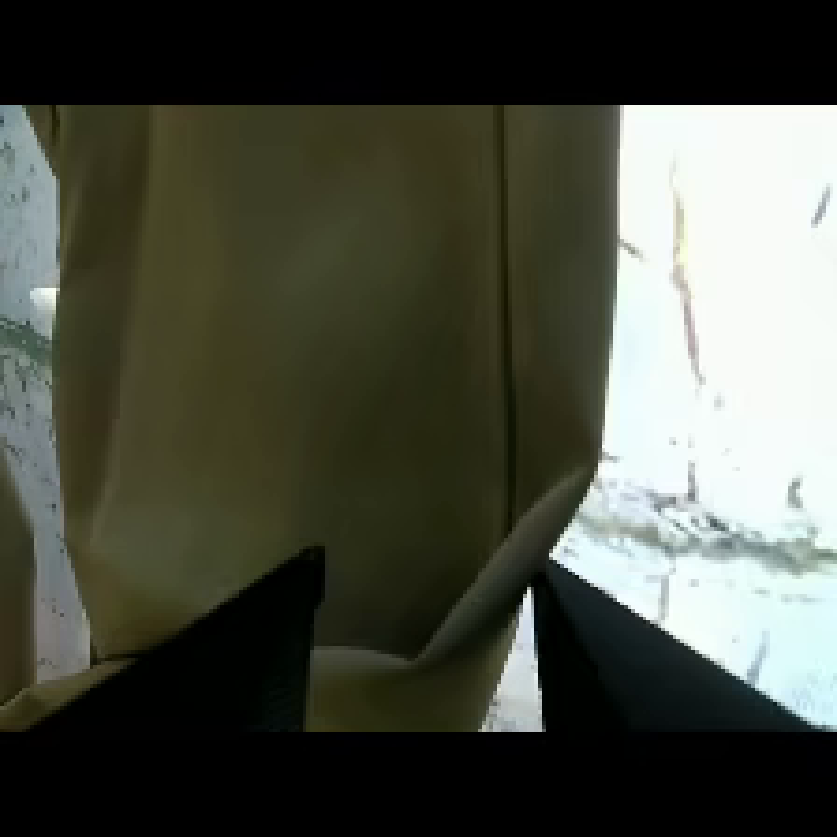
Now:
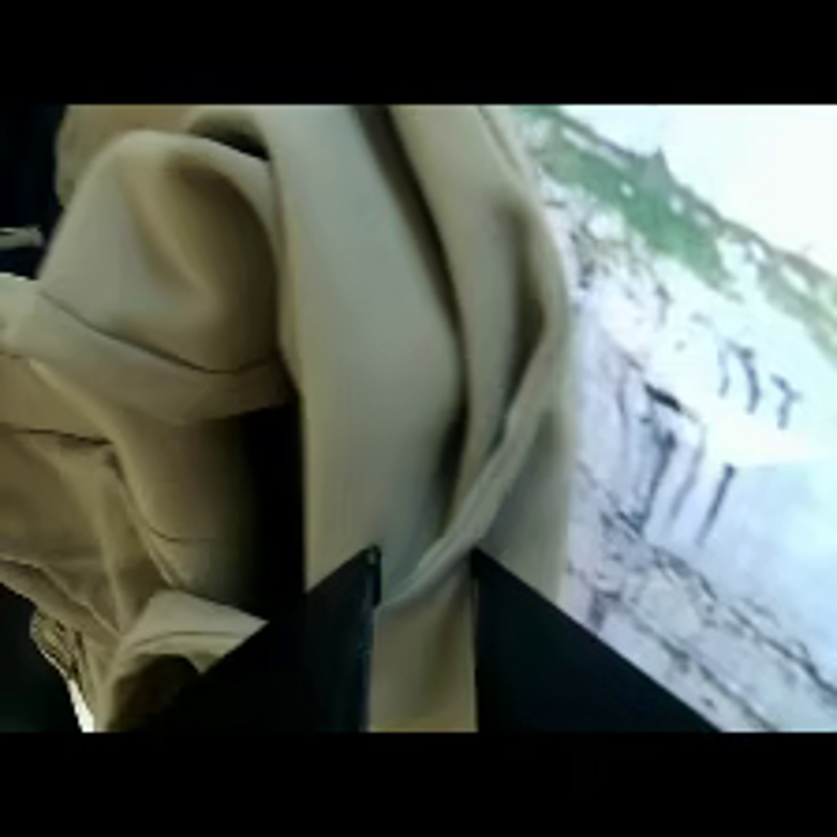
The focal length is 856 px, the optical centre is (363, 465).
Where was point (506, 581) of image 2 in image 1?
on the gripper
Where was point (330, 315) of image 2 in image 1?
out of view
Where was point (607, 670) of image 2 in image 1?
on the gripper
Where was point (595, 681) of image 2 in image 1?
on the gripper
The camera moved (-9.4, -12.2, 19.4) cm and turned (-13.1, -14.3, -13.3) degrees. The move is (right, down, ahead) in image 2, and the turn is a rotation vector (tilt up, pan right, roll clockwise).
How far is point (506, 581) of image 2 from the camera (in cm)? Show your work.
In image 1: it moves with the camera, so can't triangulate
Depth by eye ~ 14.7 cm
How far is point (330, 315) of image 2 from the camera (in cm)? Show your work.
In image 1: out of view, so can't triangulate
Depth by eye ~ 14.4 cm
